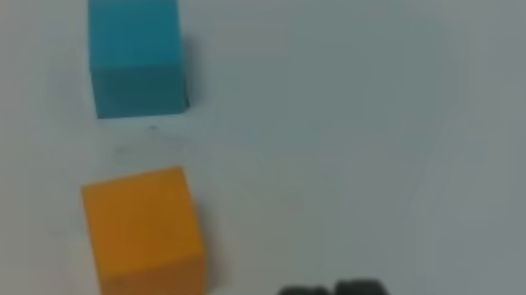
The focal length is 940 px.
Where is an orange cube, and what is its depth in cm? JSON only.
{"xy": [146, 241], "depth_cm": 35.4}
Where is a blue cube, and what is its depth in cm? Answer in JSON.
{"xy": [136, 54], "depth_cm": 41.2}
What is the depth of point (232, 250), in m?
0.402
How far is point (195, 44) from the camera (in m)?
0.472
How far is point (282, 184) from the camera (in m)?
0.425
